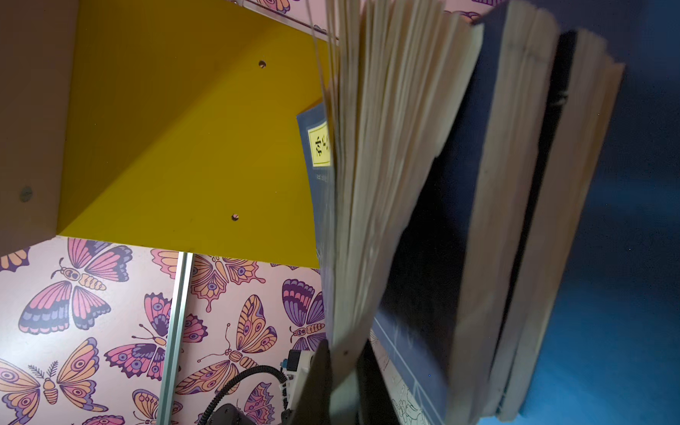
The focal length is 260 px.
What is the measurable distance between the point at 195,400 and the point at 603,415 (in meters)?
0.917

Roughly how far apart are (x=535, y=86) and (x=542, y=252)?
0.167ft

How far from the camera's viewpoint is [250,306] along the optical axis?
0.697 metres

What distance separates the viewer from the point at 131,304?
625 millimetres

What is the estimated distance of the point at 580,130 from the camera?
0.276ft

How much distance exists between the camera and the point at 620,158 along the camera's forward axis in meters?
0.085

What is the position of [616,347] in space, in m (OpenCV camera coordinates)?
(0.086, 0.039, 0.081)

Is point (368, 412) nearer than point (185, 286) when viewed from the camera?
Yes

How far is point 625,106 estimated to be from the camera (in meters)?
0.085

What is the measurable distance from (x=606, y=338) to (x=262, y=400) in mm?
914

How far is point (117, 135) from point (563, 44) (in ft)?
0.895

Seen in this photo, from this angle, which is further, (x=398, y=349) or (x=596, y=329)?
(x=398, y=349)

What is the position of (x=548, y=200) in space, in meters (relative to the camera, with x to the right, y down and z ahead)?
(0.069, -0.004, 0.085)

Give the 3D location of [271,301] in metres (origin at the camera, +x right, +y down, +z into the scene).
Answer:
(-0.187, 0.225, 0.707)

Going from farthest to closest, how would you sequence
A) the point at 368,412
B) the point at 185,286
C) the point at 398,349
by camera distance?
the point at 185,286
the point at 398,349
the point at 368,412

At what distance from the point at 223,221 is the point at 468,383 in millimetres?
213

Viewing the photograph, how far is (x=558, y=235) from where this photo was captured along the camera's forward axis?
0.295ft

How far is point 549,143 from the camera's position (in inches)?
3.16

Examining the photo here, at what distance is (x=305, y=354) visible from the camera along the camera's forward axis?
17.49 inches

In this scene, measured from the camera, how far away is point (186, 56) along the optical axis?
0.206 m

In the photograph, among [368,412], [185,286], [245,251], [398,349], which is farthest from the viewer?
[185,286]

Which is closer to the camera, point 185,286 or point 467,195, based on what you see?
point 467,195

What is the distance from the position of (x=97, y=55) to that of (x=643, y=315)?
1.063 ft
